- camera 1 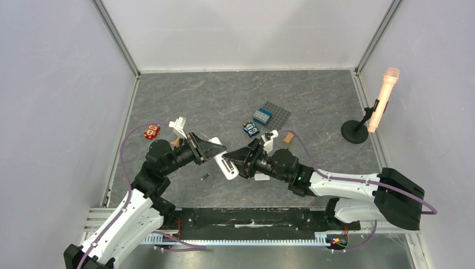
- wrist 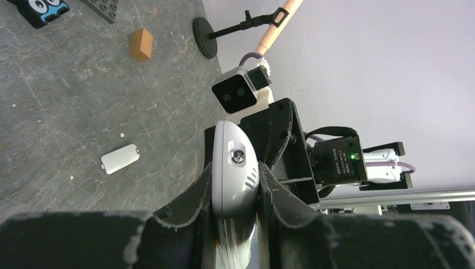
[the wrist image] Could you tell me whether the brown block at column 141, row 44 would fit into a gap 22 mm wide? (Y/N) N.
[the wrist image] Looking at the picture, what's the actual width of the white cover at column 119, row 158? Approximately 28 mm.
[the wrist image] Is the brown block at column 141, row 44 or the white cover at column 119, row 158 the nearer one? The nearer one is the white cover.
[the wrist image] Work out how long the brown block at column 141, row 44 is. 59 mm end to end.
